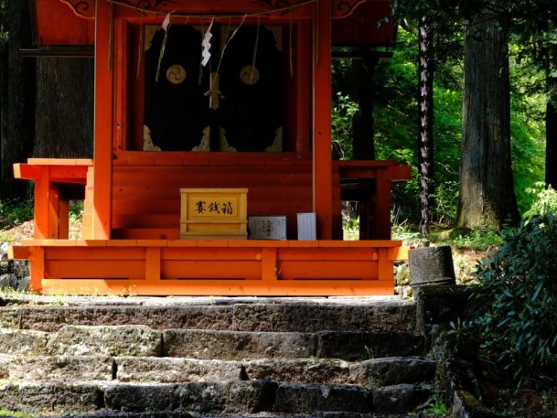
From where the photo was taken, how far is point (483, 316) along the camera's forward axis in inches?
331

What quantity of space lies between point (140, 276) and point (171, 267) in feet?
1.00

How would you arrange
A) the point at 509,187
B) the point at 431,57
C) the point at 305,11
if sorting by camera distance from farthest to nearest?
the point at 509,187 → the point at 431,57 → the point at 305,11

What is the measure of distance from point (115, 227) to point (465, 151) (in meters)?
7.47

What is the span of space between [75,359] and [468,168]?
399 inches

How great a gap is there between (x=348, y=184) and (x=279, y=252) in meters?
1.78

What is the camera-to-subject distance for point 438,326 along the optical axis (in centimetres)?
918

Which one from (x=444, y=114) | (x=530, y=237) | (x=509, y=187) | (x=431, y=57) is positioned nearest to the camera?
(x=530, y=237)

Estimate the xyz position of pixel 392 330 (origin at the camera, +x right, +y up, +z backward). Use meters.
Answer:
(0.90, -0.96, -9.64)

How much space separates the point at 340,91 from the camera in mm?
24159

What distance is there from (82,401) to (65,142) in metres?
10.2

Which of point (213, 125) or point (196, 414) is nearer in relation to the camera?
point (196, 414)

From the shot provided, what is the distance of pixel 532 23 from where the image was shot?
6.25 meters

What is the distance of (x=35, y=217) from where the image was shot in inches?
457

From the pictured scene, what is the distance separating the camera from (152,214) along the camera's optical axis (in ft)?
39.7

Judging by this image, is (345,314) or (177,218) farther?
(177,218)

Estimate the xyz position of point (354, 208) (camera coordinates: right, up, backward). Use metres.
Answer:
(1.36, 0.02, -21.77)

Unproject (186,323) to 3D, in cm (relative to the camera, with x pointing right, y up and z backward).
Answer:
(-75, -92, -968)

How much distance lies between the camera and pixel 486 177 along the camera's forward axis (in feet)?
57.8

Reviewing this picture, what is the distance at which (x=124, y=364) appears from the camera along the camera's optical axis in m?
8.74

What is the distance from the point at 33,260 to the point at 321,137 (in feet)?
9.97

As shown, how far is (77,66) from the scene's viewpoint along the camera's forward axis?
17987 millimetres
